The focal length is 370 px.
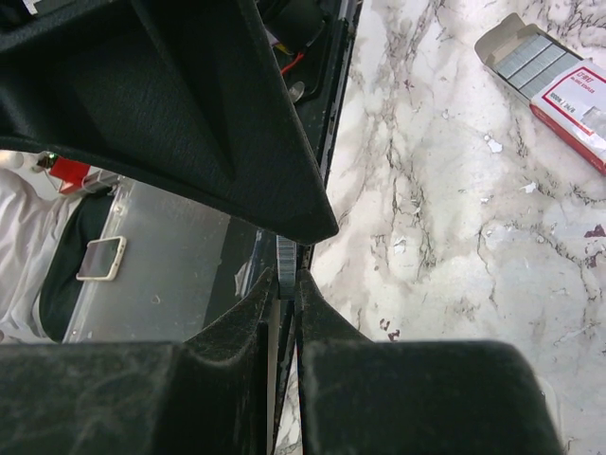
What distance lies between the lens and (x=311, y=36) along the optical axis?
44.6 centimetres

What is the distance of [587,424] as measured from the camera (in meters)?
0.179

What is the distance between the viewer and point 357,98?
377 millimetres

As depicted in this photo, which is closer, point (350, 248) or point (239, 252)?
point (350, 248)

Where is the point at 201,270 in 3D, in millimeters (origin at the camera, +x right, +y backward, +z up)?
(-130, -460, -50)

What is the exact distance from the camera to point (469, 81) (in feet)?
0.962

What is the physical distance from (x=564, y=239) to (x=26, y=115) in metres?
0.252

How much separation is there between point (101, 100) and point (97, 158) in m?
0.016

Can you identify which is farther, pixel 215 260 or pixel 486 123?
pixel 215 260

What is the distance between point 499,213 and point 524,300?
59mm

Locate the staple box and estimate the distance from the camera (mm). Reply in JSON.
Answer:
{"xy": [549, 71], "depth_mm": 236}

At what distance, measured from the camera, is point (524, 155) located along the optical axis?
0.244 m

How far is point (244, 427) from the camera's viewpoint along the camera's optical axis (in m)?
0.070

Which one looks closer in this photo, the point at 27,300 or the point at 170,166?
the point at 170,166

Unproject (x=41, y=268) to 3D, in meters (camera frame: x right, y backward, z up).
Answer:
(-0.658, -0.912, -0.096)

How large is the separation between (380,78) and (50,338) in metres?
0.897

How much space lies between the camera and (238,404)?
0.063 m

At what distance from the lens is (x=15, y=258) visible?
909mm
